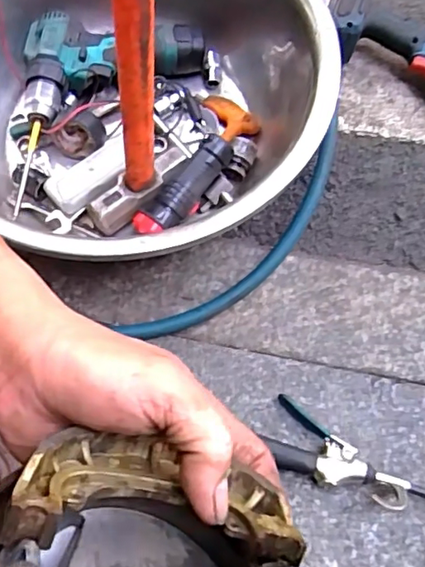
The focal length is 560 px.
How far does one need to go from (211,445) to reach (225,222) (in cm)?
25.4

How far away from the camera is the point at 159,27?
0.634 m

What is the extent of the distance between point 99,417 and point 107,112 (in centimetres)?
48.4

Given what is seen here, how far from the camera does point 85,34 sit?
24.37 inches

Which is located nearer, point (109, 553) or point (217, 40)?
point (109, 553)

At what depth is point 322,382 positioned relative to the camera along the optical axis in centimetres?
55.6

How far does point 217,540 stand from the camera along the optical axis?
0.856 feet

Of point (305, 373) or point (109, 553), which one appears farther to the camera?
point (305, 373)

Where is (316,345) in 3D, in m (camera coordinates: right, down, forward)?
(0.102, 0.060, 0.570)

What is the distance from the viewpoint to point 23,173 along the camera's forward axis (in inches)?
23.73

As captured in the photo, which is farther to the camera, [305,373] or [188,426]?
[305,373]

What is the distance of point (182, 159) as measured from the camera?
0.595 meters

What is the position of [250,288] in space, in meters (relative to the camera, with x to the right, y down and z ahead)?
(0.037, 0.004, 0.565)

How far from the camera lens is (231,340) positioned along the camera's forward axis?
56.7cm

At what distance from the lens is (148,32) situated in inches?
15.46

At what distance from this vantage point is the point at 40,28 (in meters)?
0.613

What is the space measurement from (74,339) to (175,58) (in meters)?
0.491

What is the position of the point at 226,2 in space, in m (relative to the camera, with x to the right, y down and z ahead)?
(0.017, -0.331, 0.642)

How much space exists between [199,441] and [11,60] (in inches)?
22.28

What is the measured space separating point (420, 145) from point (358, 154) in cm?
7.4

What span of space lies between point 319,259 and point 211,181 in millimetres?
142

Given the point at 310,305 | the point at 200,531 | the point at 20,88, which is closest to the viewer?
the point at 200,531

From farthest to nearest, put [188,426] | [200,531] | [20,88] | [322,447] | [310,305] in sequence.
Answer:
1. [20,88]
2. [310,305]
3. [322,447]
4. [200,531]
5. [188,426]
